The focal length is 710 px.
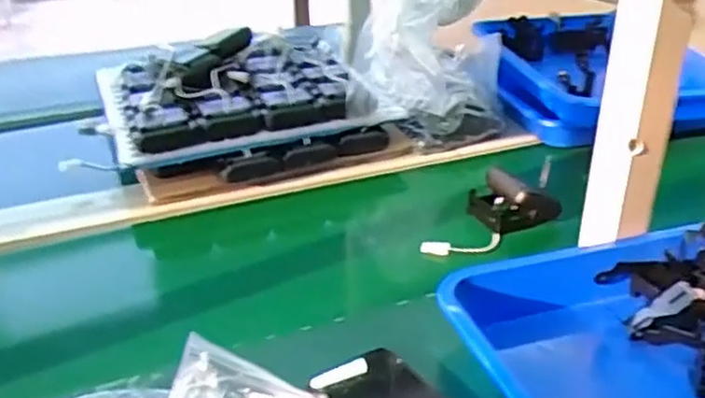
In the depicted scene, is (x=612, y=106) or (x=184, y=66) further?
(x=184, y=66)

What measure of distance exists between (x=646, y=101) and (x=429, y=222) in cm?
43.8

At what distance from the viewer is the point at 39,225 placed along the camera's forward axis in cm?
88.2

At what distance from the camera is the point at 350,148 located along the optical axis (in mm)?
880

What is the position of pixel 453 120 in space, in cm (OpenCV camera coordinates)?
(13.0, -10.0, 91.2)

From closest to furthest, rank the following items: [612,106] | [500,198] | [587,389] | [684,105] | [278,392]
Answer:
[278,392] → [587,389] → [612,106] → [500,198] → [684,105]

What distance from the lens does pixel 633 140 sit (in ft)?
1.970

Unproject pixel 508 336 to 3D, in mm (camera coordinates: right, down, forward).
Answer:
(132, 116, 600)

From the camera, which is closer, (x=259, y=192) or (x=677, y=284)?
(x=677, y=284)

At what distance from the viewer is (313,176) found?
0.881 metres

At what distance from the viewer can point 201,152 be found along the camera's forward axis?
30.81 inches

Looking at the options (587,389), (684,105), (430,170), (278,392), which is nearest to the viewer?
(278,392)

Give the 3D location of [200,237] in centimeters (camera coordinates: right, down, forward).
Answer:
(-18.3, 4.6, 85.5)

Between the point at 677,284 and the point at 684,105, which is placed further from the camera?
the point at 684,105

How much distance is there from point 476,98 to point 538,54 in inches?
8.92

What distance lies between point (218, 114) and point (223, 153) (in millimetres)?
53

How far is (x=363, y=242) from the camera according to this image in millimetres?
949

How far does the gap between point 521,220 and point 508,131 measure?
0.704 ft

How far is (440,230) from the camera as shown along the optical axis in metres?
0.996

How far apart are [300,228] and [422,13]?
30.7 centimetres

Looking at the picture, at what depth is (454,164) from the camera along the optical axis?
0.966 meters

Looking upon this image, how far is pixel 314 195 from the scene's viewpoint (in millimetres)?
903

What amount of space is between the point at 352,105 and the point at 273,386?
0.444 metres
